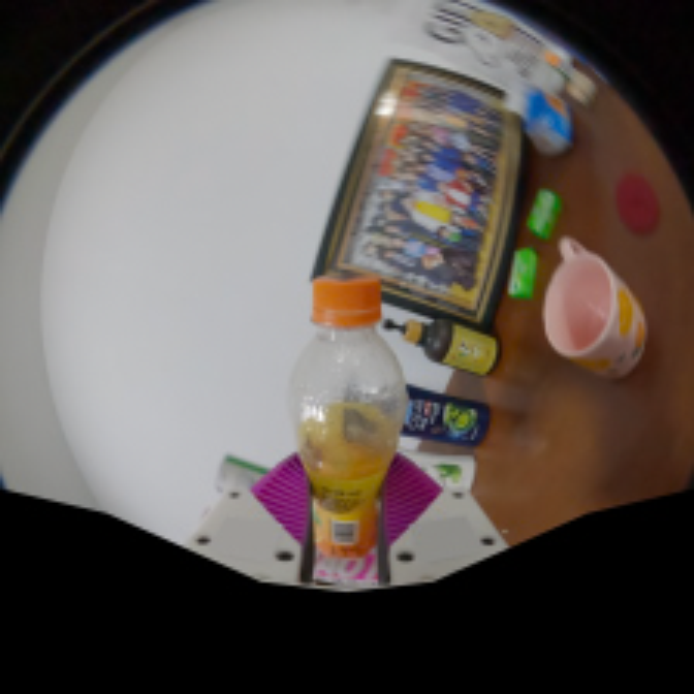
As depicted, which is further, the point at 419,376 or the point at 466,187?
the point at 419,376

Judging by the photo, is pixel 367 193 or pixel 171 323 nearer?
pixel 367 193

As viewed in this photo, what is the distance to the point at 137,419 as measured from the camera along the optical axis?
65.6 cm

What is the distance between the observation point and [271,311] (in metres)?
0.565

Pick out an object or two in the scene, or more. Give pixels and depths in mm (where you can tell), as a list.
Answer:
- table [574,435]
- pink cup [596,311]
- small dark bottle [453,348]: 398 mm
- large flat box [444,181]: 420 mm
- small box [450,416]: 377 mm

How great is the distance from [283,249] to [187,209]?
28.5 centimetres

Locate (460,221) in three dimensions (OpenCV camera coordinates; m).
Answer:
(0.206, -0.230, 0.434)

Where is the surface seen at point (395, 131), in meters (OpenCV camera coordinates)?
(0.094, -0.432, 0.411)

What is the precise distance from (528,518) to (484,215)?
0.502m

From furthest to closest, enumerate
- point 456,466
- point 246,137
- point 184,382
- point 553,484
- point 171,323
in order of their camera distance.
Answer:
point 184,382 → point 171,323 → point 246,137 → point 456,466 → point 553,484

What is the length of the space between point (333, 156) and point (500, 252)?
1.289 feet

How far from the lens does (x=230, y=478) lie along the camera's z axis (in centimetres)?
34.0

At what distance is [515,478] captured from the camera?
277mm

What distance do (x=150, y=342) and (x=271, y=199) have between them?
0.488 m

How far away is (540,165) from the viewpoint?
12.63 inches

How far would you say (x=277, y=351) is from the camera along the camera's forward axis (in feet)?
1.925

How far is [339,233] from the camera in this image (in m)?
0.475

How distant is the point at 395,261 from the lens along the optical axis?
0.477 metres
